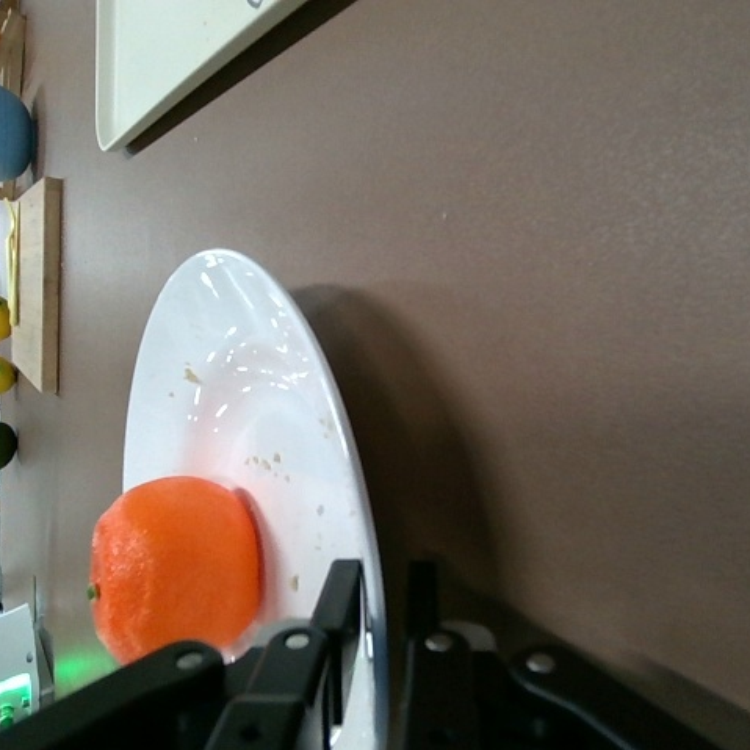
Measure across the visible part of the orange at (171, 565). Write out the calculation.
Real span ≈ 6.3 cm
Edges: (91, 577), (259, 553)
Span in the image = sqrt((259 - 91)^2 + (577 - 553)^2) = 170 px
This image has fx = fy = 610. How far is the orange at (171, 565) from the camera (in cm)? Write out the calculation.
Distance = focal length * real span / span in the image = 610 * 6.3 / 170 = 22.6 cm
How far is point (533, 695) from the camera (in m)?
0.105
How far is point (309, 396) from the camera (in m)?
0.210
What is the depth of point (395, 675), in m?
0.180
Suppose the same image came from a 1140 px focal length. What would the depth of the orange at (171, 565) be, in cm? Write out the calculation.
Distance = focal length * real span / span in the image = 1140 * 6.3 / 170 = 42.2 cm
